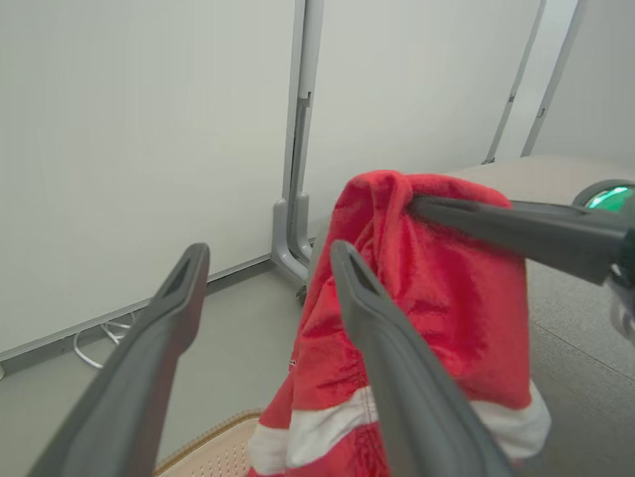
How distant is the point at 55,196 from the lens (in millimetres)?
482

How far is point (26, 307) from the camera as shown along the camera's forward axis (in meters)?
0.52

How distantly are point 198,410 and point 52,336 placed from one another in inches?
12.96

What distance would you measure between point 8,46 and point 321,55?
578 millimetres

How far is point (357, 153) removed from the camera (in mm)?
965

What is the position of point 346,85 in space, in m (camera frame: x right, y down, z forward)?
(0.074, -0.387, 0.814)

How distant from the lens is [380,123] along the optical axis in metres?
0.96

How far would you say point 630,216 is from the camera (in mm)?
132

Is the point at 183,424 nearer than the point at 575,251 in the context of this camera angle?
No

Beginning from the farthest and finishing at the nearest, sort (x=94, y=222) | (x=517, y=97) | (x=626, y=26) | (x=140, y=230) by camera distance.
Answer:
(x=517, y=97) > (x=626, y=26) > (x=140, y=230) > (x=94, y=222)

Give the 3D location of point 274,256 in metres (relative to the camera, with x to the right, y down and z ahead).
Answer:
(-0.124, 0.051, 0.915)

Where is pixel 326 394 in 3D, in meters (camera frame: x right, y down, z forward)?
(0.004, 0.081, 0.171)

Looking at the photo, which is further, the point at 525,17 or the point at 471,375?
the point at 525,17

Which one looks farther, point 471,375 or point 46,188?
point 46,188

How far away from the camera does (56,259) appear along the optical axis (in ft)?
1.72

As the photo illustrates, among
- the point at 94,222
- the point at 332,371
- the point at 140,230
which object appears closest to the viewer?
the point at 332,371

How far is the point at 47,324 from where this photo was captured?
561 millimetres

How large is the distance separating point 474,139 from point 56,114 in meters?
1.42

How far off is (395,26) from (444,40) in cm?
23.4

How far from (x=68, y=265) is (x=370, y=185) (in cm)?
62.6

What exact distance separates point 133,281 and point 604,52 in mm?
1650

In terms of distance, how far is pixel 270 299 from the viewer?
866mm

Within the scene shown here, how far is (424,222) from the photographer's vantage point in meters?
0.16
